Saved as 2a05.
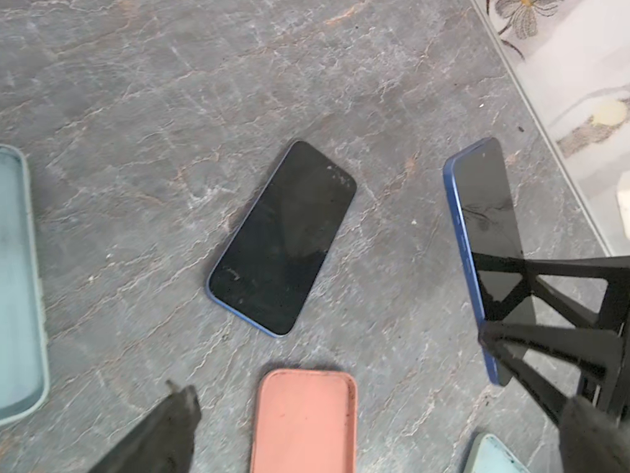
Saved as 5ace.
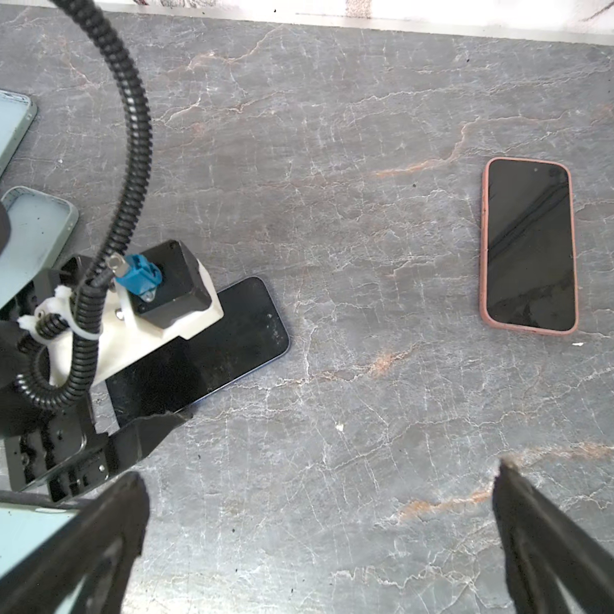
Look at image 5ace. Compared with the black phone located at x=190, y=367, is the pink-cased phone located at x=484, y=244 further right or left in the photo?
Right
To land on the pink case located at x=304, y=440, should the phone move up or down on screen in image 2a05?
Down
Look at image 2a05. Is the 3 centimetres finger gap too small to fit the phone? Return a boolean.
True
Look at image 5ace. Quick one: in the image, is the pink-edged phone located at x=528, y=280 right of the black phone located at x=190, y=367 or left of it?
Right
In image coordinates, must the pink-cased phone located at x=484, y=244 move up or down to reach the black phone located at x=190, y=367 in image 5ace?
Down
